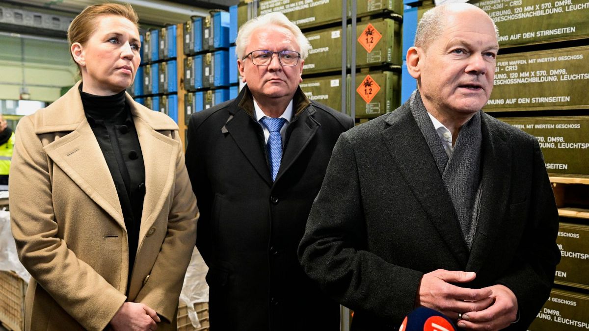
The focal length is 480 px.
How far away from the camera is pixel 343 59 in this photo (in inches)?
128

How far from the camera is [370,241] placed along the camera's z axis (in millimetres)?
1154

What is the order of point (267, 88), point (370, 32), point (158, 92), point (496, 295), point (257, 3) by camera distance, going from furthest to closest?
point (158, 92) > point (257, 3) > point (370, 32) > point (267, 88) > point (496, 295)

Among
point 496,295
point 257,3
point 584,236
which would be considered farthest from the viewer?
point 257,3

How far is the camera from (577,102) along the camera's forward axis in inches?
84.7

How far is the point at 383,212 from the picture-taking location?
112cm

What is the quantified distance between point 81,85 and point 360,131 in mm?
917

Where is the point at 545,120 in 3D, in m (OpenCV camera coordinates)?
(1.18, -0.21, 2.27)

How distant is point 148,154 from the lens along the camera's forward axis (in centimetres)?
148

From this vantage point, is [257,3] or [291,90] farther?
[257,3]

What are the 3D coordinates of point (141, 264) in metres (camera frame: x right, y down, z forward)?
(-0.46, 0.30, 1.44)

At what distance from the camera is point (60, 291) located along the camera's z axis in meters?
1.31

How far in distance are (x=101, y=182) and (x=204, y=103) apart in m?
3.66

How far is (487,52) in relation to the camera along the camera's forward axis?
109cm

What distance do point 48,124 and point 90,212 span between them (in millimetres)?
290

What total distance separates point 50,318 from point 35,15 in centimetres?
842

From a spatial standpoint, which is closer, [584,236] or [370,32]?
[584,236]

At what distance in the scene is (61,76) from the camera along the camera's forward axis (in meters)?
10.7

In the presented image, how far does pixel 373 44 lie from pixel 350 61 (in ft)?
0.60

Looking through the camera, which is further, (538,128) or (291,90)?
(538,128)

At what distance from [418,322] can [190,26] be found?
4722mm

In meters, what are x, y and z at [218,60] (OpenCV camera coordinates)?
(-0.74, -1.03, 4.69)

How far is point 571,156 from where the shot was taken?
2188mm
